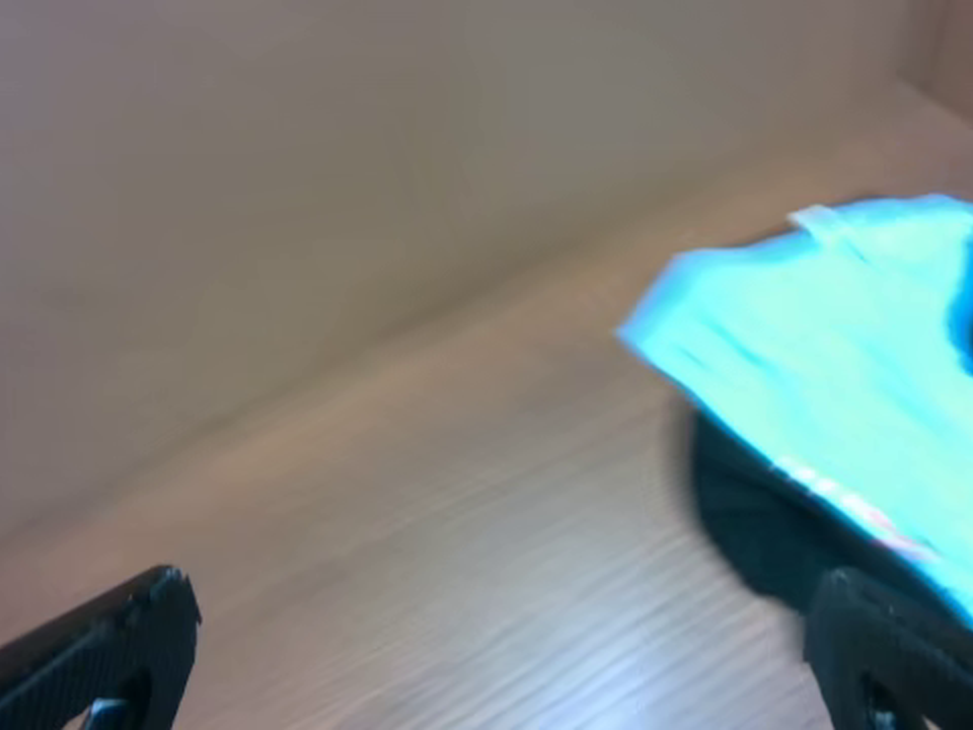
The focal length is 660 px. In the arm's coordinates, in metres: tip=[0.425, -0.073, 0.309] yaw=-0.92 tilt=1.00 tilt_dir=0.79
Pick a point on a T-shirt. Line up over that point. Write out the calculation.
T-shirt: pixel (852, 386)
Spot straight below the gripper: (625, 726)
Error right in the picture ≈ 0.162 m
Error up in the picture ≈ 0.191 m
Picture right, in the arm's axes = (cos(yaw), sin(yaw)) = (cos(-0.92), sin(-0.92)) = (0.606, -0.796)
Picture up, in the arm's axes = (-sin(yaw), cos(yaw)) = (0.796, 0.606)
Move = error right × picture right + error up × picture up = 0.162 × (0.606, -0.796) + 0.191 × (0.796, 0.606) = (0.250, -0.013) m
New position = tip + move = (0.425, -0.073) + (0.250, -0.013) = (0.675, -0.086) m
Distance to move = √(0.250² + (-0.013)²) = 0.250 m
Lined up before moving (within 0.02 m)? 0.250 ≥ 0.02, so no
